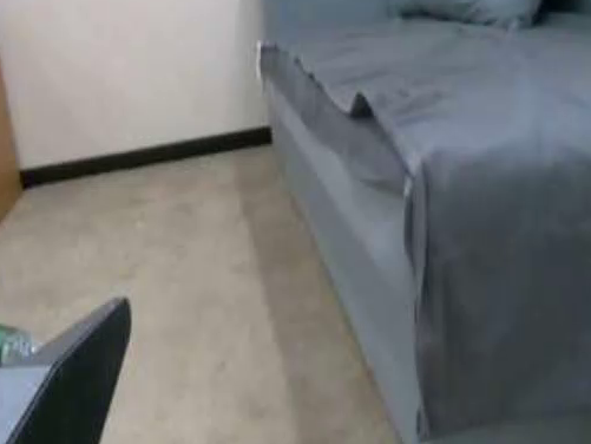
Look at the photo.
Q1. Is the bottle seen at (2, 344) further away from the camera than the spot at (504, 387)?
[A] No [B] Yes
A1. [B]

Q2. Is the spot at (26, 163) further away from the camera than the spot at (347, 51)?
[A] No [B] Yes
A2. [B]

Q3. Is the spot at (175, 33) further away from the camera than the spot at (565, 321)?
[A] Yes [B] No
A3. [A]

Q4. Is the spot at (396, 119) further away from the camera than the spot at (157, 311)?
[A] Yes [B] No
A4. [B]

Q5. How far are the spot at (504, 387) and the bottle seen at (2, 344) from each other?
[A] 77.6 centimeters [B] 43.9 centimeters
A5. [A]

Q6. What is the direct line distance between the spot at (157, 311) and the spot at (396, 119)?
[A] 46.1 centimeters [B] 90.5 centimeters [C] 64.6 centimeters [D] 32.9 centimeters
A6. [C]

